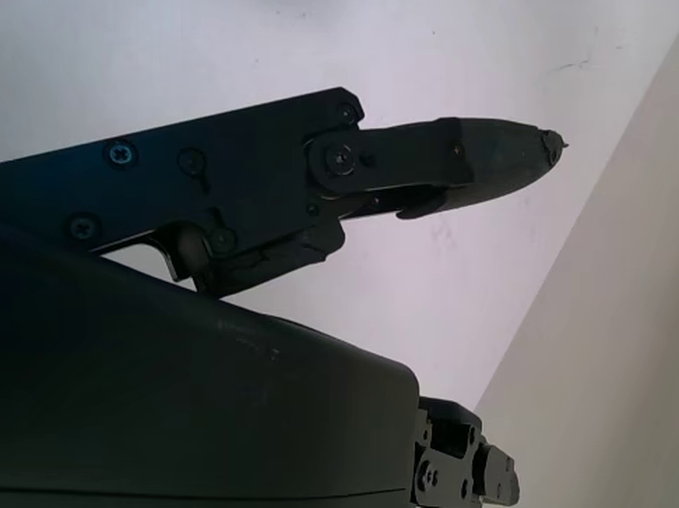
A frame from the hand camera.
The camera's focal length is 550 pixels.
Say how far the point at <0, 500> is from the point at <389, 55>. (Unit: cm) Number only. 30.0
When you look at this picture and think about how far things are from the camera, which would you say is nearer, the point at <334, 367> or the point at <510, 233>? point at <334, 367>
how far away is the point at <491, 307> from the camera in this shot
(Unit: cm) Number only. 49.2
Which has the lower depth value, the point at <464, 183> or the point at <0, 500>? point at <0, 500>
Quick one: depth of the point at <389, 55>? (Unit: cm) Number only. 31.2
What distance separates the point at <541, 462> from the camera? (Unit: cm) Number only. 54.7
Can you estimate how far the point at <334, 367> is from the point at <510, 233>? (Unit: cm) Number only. 43.4
